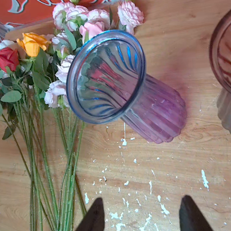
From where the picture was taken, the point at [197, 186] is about 334mm away.
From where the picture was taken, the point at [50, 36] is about 577mm away.
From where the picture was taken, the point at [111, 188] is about 425mm away.
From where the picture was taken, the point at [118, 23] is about 485mm away.
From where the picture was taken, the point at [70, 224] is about 460mm away.
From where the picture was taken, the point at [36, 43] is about 514mm away.
